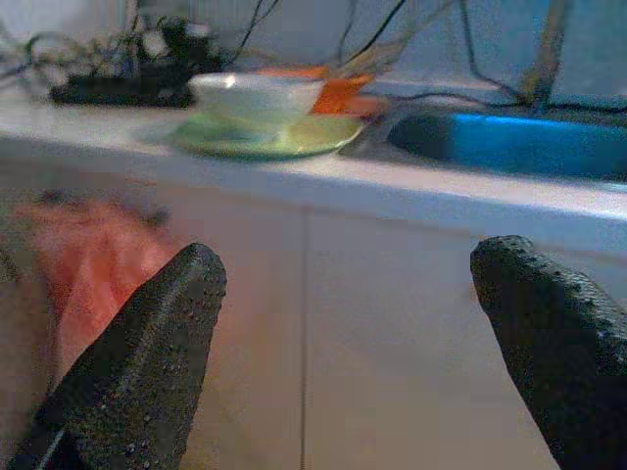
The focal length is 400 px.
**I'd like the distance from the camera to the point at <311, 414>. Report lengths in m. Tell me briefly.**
From where the picture was taken, the point at <311, 414> is about 0.567m away.

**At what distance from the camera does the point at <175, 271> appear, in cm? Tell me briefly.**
Along the camera's viewing axis, the point at <175, 271> is 8.4cm out.

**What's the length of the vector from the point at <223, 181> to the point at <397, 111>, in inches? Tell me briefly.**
The straight-line distance between the point at <223, 181> and the point at <397, 111> is 15.8in.

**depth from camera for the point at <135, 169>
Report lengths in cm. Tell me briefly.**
The range from the camera to the point at <135, 169> is 45.1cm.

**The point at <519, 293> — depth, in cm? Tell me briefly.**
From the viewpoint of this photo, the point at <519, 293> is 8.0cm away.

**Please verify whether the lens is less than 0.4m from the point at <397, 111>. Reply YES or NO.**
NO

